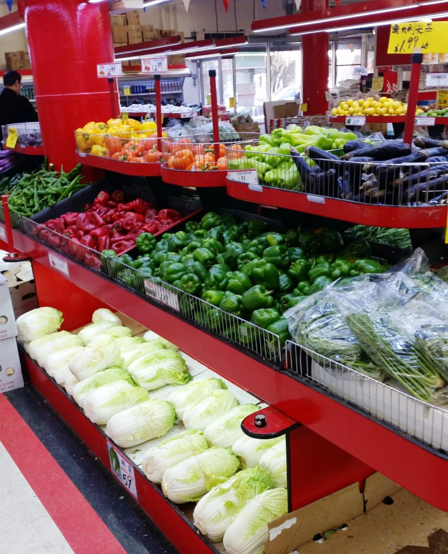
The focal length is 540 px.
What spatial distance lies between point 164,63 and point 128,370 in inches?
73.8

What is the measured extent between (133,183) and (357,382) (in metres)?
3.29

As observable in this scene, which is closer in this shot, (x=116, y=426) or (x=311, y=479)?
(x=311, y=479)

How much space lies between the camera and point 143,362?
3.28 meters

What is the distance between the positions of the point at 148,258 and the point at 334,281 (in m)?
1.20

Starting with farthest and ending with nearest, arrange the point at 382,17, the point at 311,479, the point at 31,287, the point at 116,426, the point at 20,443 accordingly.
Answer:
1. the point at 382,17
2. the point at 31,287
3. the point at 20,443
4. the point at 116,426
5. the point at 311,479

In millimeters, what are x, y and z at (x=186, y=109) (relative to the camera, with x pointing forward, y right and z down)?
(10523, -734, -3257)

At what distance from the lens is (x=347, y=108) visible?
29.2 feet

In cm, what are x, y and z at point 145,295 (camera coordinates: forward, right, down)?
(274, -40, 9)

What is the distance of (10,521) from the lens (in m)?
2.65

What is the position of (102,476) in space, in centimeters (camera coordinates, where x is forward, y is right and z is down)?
(296, -66, 109)

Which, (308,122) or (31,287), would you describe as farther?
(308,122)

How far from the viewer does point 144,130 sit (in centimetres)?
432

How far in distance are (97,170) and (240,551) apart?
3.69 meters

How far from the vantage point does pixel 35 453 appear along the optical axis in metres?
3.18

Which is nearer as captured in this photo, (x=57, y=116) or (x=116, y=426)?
(x=116, y=426)

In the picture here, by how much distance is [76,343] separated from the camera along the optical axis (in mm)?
3812

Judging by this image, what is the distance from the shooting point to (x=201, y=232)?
3.08m

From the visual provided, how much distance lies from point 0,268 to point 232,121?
620 cm

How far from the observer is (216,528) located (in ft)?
7.04

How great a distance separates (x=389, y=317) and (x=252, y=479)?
41.4 inches

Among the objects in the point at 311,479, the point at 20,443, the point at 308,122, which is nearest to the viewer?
the point at 311,479

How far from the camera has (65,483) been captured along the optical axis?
289cm
